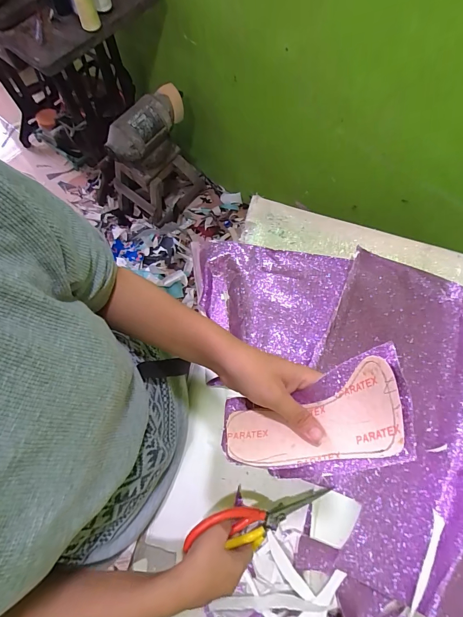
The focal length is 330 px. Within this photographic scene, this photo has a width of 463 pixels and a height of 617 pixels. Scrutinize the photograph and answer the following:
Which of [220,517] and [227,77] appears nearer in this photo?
[220,517]

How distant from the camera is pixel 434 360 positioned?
546 mm

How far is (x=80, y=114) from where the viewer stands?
114.1cm

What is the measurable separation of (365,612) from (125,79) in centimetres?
151.4

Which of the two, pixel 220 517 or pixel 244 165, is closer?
pixel 220 517

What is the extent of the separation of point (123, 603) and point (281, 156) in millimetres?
1477

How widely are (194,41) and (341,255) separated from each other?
91.8cm

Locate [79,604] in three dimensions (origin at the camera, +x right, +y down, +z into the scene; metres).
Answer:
(-0.153, 0.298, 0.353)

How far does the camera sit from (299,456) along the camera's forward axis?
0.971 ft

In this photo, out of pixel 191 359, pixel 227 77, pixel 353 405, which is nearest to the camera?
pixel 353 405

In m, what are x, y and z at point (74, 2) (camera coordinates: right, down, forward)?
(-0.382, -0.748, 0.774)

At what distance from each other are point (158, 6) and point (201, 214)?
0.74 meters

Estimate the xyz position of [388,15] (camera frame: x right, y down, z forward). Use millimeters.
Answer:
(382, -712, 771)

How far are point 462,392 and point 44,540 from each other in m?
0.57

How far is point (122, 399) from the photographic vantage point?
303 millimetres

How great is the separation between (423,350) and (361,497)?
24.6 cm

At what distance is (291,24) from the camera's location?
831 millimetres

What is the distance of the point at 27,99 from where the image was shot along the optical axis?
1509 mm

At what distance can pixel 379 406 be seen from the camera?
27.2 cm

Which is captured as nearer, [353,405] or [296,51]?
[353,405]

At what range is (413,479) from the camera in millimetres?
504

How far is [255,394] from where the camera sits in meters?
0.31

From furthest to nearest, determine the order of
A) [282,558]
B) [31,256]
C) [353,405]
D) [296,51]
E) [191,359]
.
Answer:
[296,51]
[282,558]
[191,359]
[353,405]
[31,256]
